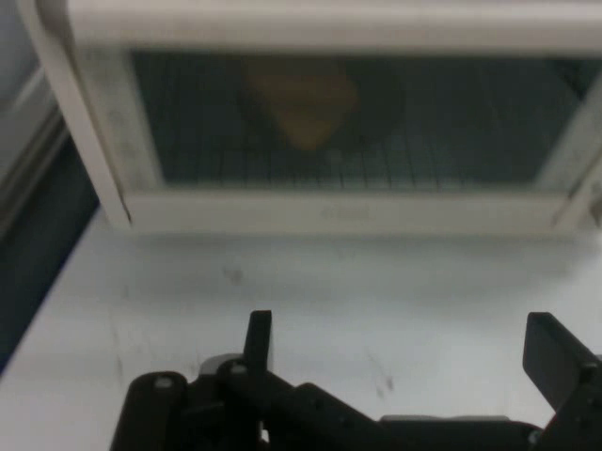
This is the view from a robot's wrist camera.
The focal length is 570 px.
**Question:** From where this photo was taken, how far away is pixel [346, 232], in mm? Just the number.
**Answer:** 541

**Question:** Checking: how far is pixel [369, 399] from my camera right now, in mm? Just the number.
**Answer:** 461

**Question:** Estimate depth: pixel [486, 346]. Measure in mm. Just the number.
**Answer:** 492

